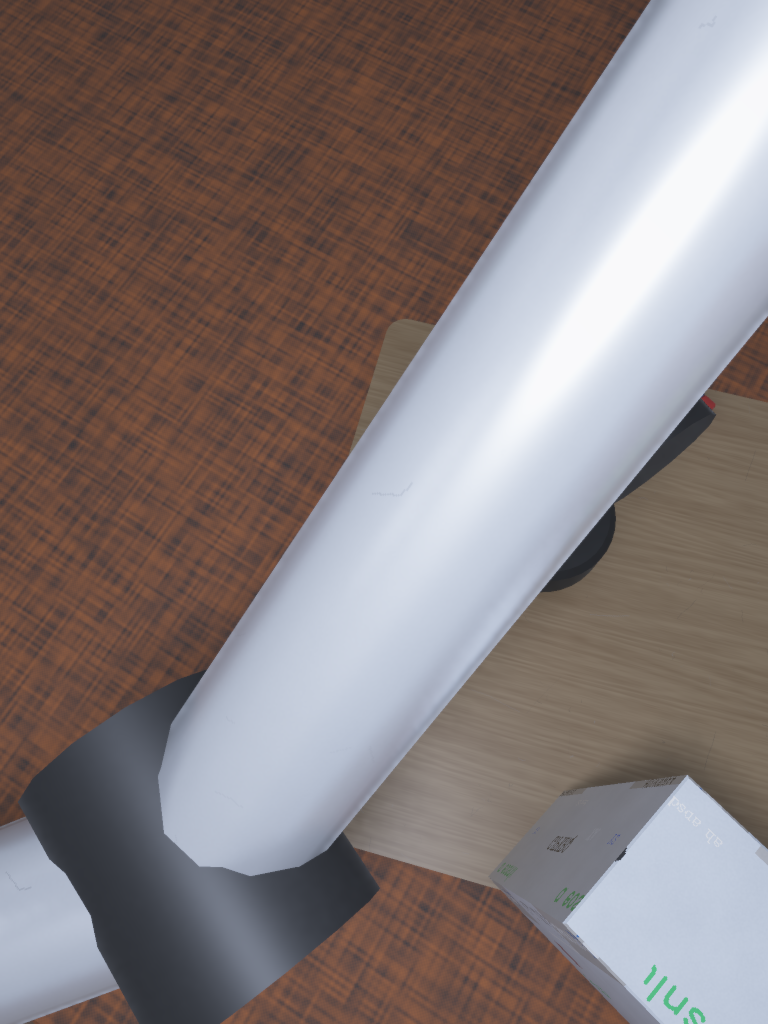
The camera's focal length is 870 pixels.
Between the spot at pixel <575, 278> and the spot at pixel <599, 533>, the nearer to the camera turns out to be the spot at pixel <575, 278>.
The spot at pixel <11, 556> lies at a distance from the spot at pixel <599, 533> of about 34 centimetres.
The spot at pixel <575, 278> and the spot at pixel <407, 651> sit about 7 centimetres from each other.
